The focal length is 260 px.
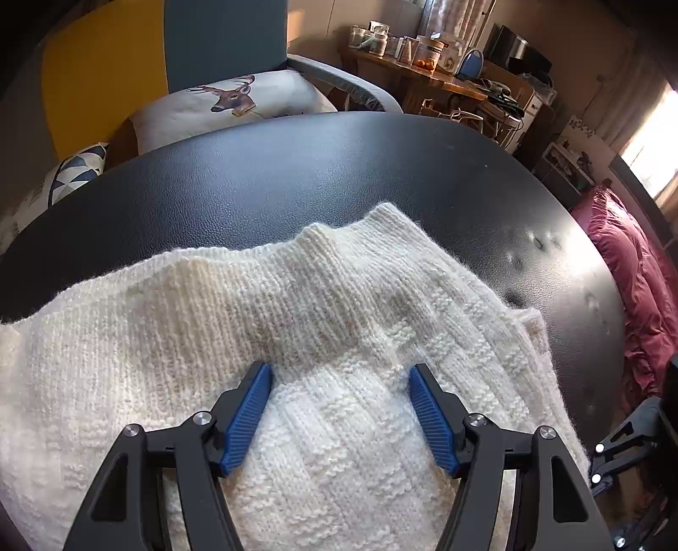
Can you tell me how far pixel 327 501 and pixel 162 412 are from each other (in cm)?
8.1

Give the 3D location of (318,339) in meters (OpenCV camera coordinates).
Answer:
(-0.009, 0.019, 0.119)

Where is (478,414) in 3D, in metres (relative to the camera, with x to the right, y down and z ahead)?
(0.048, 0.040, 0.073)

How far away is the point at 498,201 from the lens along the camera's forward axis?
0.271 meters

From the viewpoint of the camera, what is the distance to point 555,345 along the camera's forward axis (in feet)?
0.586

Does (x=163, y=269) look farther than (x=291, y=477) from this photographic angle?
Yes

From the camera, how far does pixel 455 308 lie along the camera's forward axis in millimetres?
132

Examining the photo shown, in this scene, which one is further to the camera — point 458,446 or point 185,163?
point 185,163

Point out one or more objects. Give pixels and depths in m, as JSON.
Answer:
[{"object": "deer-print cushion", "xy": [229, 106], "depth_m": 0.429}, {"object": "cream knitted sweater", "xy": [322, 322], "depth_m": 0.122}]

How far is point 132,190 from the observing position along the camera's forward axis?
0.178m

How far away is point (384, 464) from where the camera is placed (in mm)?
89

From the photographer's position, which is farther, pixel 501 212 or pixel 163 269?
pixel 501 212

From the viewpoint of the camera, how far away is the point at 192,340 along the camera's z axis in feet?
0.358

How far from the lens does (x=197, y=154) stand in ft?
0.701

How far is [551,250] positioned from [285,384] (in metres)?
0.347

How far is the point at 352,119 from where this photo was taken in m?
0.305

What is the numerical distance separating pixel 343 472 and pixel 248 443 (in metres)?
0.038

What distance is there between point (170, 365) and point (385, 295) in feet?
0.369
